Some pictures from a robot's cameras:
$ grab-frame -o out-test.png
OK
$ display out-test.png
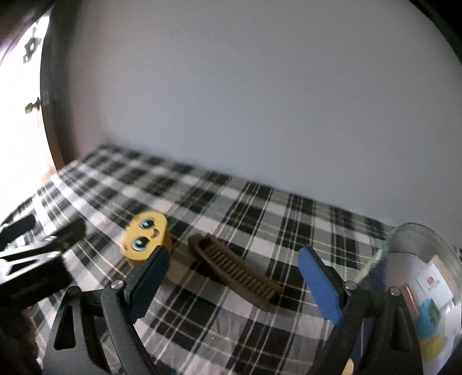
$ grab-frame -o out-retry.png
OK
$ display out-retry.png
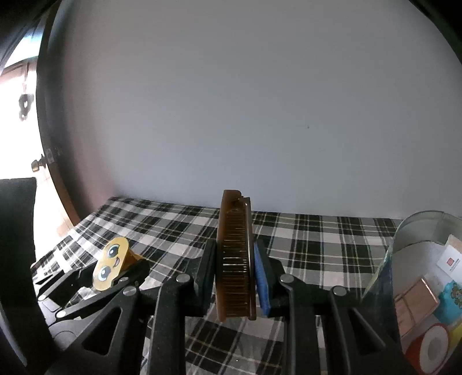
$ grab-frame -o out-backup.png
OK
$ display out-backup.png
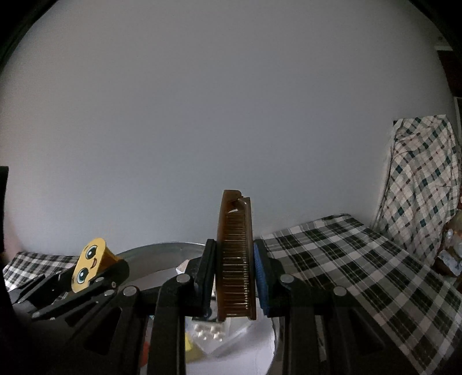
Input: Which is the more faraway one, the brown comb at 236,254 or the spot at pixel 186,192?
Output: spot at pixel 186,192
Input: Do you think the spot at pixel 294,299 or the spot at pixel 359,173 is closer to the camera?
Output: spot at pixel 294,299
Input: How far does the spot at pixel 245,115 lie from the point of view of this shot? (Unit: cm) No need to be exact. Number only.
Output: 30
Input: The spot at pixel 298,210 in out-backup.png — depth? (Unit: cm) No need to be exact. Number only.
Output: 39
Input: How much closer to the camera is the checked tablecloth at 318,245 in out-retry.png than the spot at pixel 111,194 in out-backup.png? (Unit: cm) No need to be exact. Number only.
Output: 9
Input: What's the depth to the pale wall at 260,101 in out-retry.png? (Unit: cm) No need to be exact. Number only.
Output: 21
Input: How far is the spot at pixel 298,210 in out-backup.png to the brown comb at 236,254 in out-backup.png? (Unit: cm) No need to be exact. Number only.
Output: 32
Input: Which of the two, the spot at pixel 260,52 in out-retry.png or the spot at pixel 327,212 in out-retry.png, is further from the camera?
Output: spot at pixel 327,212 in out-retry.png
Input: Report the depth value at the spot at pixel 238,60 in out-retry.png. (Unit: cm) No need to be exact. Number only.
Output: 19
